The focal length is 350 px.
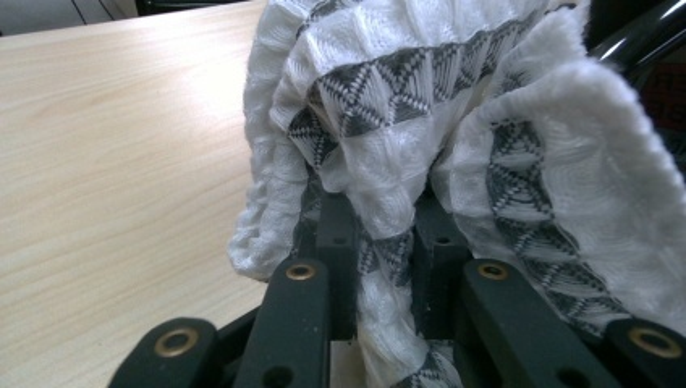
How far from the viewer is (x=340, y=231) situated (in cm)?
7.9

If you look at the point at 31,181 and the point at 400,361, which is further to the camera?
the point at 31,181

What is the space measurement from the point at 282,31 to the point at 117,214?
17.6 cm

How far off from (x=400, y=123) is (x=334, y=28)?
25mm

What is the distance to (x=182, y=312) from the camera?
0.18 metres

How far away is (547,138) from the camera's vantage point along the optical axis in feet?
0.24

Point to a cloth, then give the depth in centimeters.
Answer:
(389,146), 8.0 centimeters

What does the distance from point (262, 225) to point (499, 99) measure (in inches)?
2.84

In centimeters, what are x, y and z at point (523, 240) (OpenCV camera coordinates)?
(4.2, 1.1, 8.1)

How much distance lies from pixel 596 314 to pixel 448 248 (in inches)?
1.31

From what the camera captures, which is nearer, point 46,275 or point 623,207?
point 623,207

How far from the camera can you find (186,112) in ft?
0.89

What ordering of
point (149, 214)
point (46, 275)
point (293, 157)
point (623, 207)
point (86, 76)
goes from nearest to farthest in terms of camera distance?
point (623, 207) < point (293, 157) < point (46, 275) < point (149, 214) < point (86, 76)

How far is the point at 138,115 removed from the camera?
0.26 m

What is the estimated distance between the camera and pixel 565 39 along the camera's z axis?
0.07 m

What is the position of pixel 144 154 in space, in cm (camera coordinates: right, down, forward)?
(-13.6, -2.7, 23.9)

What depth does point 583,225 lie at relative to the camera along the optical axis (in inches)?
2.85

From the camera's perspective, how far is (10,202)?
20.2 cm
